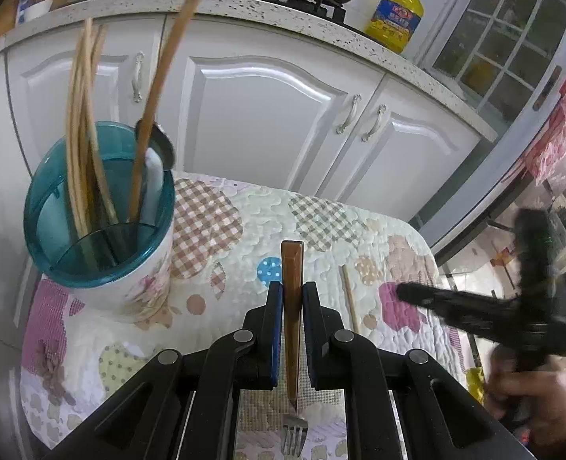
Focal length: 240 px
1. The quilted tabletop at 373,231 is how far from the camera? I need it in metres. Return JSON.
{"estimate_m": 0.381}
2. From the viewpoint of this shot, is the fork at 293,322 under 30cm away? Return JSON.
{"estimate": true}
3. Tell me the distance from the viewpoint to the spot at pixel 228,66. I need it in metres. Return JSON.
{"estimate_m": 0.370}
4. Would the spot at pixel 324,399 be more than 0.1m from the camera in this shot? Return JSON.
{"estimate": true}
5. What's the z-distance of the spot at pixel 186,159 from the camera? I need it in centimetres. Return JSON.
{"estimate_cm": 53.0}
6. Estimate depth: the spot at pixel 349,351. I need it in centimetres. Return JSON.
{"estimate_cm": 7.0}
